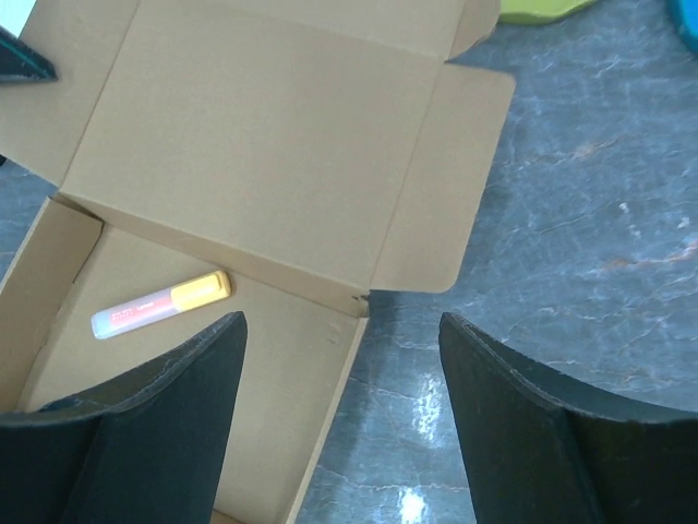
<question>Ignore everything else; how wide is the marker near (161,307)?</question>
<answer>The physical width of the marker near (161,307) comes out to 2 centimetres.</answer>
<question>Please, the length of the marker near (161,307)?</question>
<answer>The estimated length of the marker near (161,307) is 12 centimetres.</answer>
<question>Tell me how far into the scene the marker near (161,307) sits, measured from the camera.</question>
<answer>The distance between the lens and the marker near (161,307) is 34 centimetres.</answer>
